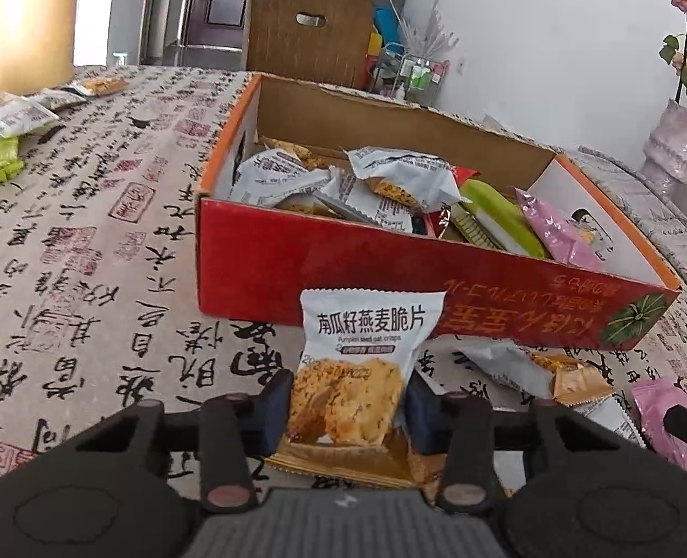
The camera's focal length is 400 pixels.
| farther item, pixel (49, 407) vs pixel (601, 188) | pixel (601, 188) |
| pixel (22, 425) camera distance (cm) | 12.3 |
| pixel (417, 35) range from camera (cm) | 221.9 |
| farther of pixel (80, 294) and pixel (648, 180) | pixel (648, 180) |
